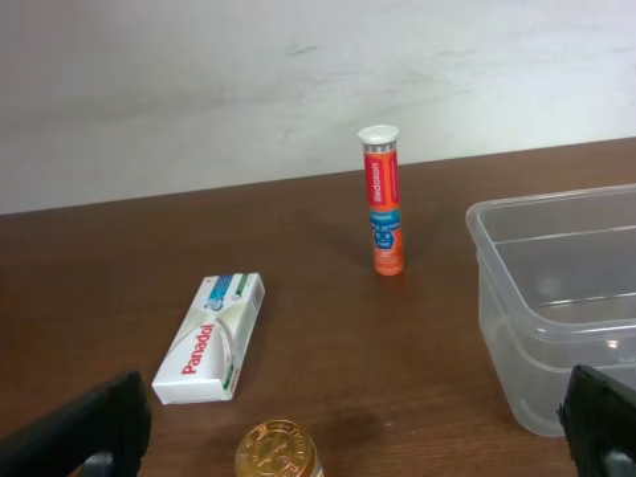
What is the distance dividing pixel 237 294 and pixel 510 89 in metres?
0.449

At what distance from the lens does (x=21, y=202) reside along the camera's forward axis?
66.6 cm

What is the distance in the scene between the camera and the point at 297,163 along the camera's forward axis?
62.1 centimetres

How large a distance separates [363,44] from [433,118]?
0.136m

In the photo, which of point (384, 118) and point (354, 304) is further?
point (384, 118)

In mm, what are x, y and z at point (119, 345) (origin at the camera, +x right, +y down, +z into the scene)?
(-167, 91, 381)

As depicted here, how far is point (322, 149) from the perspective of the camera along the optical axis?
0.609 meters

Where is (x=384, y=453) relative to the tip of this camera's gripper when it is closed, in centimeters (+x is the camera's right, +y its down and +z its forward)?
(3.2, 9.6, 16.1)

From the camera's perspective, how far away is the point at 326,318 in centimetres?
36.6

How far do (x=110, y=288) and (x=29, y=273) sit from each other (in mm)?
121

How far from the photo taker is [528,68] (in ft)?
1.772

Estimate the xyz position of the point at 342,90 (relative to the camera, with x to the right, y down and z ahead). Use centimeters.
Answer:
(3.3, -19.4, 56.6)

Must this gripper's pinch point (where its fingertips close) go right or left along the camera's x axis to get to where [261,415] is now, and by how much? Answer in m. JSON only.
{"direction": "left", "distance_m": 0.046}

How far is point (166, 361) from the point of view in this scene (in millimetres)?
321

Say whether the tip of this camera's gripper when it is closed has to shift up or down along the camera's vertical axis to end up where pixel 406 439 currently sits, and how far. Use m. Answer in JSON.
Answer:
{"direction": "down", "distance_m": 0.090}

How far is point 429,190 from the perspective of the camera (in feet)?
1.763

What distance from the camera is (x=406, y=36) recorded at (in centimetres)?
52.9

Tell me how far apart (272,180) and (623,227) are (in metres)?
0.452

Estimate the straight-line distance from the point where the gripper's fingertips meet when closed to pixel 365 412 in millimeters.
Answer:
206

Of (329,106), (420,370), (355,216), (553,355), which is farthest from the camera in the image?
(329,106)

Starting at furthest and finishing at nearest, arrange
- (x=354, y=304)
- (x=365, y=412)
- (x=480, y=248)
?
1. (x=354, y=304)
2. (x=365, y=412)
3. (x=480, y=248)

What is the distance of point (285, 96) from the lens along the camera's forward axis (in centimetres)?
57.3

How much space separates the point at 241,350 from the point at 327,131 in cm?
35.5

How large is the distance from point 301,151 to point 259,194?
84mm

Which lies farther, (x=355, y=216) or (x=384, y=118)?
(x=384, y=118)

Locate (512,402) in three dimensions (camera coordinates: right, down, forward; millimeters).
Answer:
(122, 103, 259)
